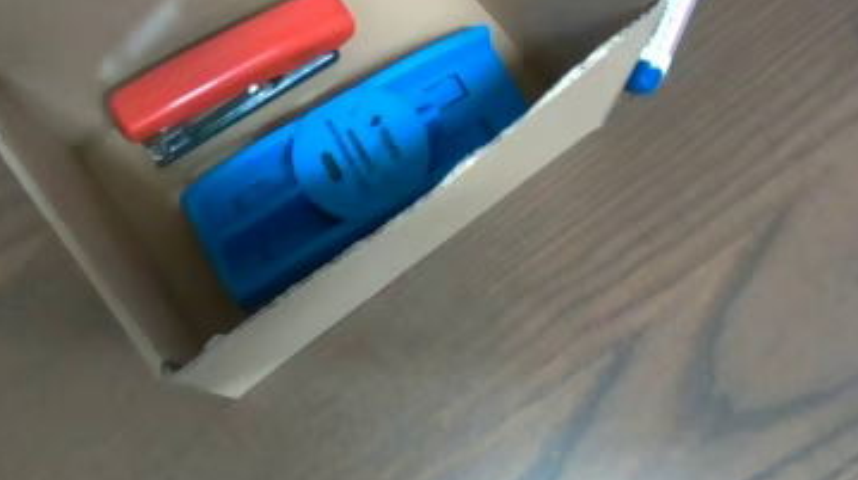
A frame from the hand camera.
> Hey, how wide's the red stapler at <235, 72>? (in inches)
It measures about 1.3 inches.
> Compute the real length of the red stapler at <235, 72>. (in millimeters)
That's around 101 millimeters.
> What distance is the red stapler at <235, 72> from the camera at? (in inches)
Roughly 11.9 inches from the viewpoint.
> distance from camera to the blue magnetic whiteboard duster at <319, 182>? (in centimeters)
I'd estimate 30.1 centimeters.
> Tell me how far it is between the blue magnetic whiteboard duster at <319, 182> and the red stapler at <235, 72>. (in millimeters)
approx 55 millimeters
